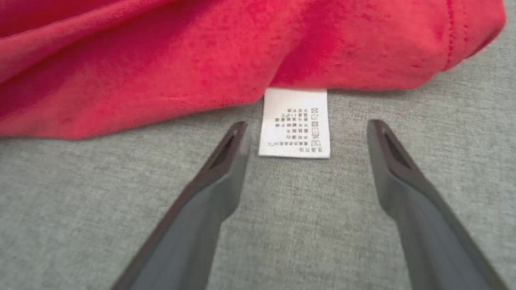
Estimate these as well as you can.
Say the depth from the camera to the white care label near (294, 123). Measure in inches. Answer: 4.5in
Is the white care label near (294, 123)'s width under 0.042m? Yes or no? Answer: yes
